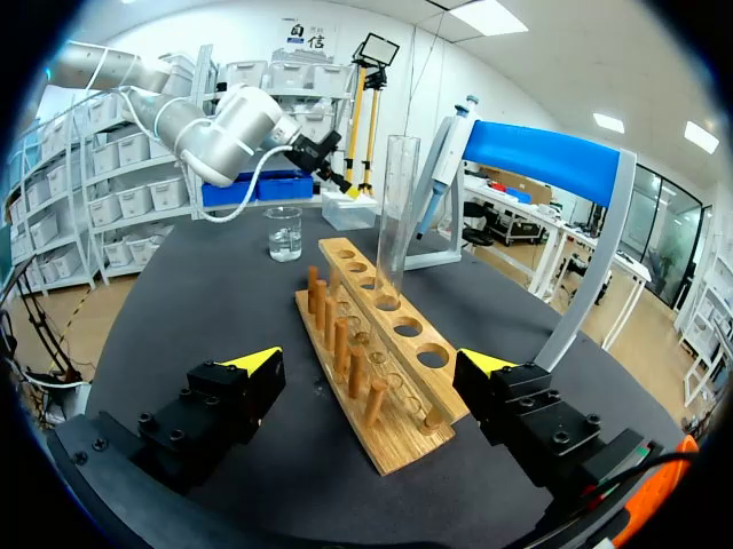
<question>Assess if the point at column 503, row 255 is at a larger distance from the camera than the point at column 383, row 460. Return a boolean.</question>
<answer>true</answer>
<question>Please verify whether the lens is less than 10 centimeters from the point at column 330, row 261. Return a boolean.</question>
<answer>false</answer>
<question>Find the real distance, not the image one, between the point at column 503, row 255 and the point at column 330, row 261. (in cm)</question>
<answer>about 230.5 centimeters</answer>
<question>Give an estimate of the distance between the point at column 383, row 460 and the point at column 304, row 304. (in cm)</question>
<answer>about 20.3 centimeters</answer>
